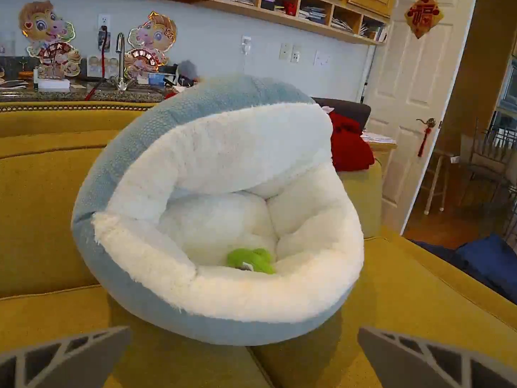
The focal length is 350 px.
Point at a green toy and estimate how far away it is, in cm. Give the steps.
Location: (249, 260)
Opposite edges: (227, 255), (271, 261)
Apparent size = √((271 − 227)² + (261 − 255)²) = 44 px
Physical size ≈ 7.2 cm
Depth = focal length × physical size / apparent size = 350 × 7.2 / 44 = 57.3 cm
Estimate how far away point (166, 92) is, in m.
1.688
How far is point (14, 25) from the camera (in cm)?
151.3
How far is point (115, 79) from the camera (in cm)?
176.2
